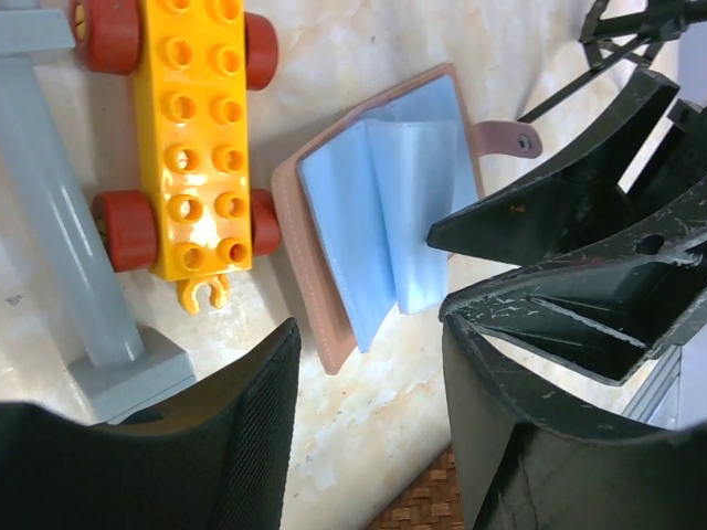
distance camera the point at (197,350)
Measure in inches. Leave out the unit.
7.9
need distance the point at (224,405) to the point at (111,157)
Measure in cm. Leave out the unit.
12.4
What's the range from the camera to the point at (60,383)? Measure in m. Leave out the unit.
0.170
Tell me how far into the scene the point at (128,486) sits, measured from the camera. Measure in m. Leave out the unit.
0.050
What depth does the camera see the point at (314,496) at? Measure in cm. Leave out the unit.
25.8
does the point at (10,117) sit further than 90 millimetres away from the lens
yes
